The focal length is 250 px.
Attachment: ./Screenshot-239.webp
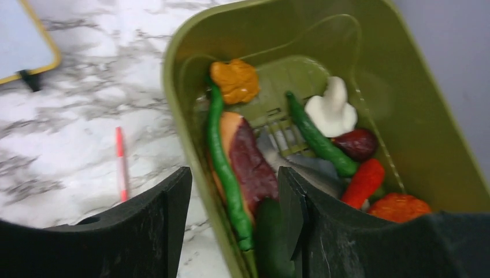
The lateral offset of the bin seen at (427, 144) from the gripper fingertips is 9.0 in to the right.
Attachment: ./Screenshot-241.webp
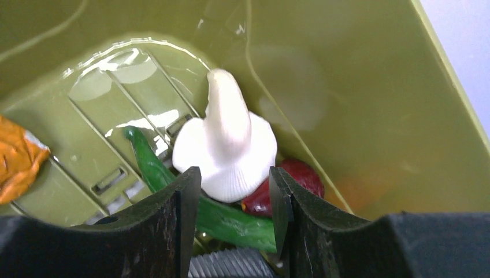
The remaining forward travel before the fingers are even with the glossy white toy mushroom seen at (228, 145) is 1.2 in.
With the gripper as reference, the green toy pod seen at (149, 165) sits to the left.
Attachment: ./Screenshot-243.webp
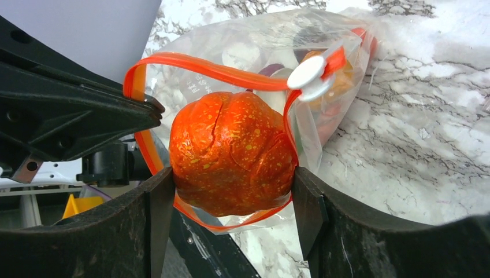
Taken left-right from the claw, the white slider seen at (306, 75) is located 1.4 in to the right.
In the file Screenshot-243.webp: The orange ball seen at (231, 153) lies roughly 1.3 in from the fingertips.
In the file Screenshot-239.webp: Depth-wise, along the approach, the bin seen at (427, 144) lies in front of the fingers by 4.1 in.
